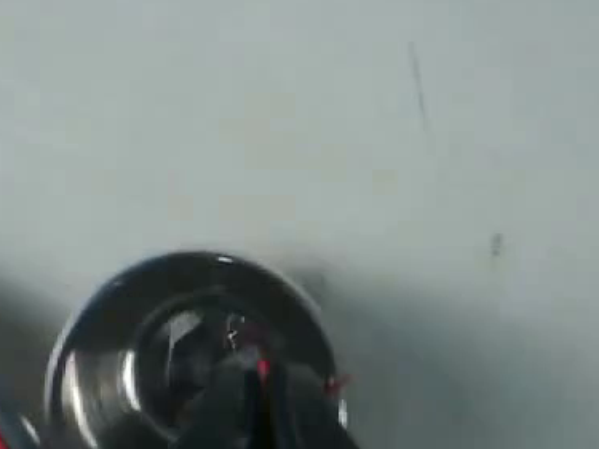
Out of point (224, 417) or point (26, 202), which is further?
point (26, 202)

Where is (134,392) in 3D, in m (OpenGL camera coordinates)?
(-0.046, -0.046, -0.218)

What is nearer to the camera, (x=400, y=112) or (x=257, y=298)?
(x=257, y=298)

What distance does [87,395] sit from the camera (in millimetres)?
194

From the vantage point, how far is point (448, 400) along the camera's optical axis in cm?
25.5

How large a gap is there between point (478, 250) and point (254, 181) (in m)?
0.08

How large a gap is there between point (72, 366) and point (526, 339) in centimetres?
14.8

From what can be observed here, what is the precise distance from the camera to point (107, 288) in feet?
0.57

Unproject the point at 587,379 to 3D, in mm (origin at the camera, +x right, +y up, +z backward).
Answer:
(92, -50, -259)

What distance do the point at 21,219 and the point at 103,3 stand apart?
76 mm

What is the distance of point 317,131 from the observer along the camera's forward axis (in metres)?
0.26

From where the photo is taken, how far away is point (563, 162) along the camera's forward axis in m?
0.27

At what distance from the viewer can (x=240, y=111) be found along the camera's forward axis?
0.845 ft

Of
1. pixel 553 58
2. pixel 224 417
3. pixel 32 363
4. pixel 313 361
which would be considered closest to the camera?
pixel 224 417

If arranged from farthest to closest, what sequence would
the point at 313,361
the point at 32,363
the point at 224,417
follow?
the point at 32,363 > the point at 313,361 > the point at 224,417

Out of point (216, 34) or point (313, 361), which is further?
point (216, 34)

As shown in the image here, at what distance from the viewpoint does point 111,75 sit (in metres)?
0.26

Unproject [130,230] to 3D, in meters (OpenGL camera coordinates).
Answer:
(-0.055, -0.002, -0.252)

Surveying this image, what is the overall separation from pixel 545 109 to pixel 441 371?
0.09 m

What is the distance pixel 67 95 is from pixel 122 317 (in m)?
0.09

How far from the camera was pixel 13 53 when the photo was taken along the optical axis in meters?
0.25

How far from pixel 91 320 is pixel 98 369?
0.03 m

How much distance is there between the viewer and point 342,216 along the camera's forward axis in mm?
257
